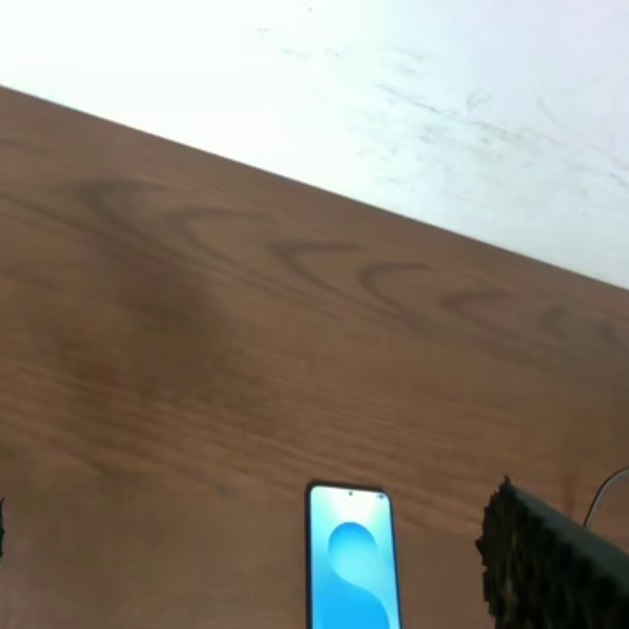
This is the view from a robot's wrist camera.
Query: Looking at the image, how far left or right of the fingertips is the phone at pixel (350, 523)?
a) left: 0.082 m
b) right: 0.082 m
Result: b) right: 0.082 m
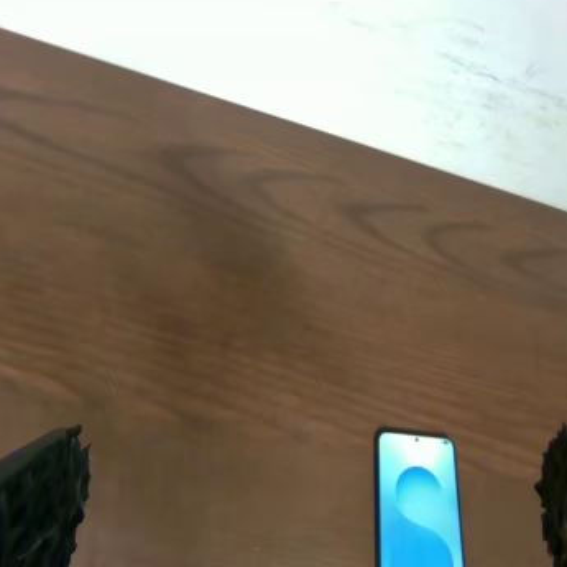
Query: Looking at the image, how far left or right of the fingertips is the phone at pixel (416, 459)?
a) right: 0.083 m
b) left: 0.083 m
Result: a) right: 0.083 m
